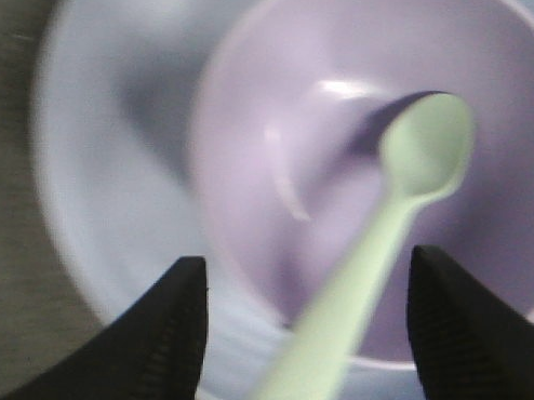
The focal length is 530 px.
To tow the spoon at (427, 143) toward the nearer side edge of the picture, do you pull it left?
No
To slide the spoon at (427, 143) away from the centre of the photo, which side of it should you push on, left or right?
Left
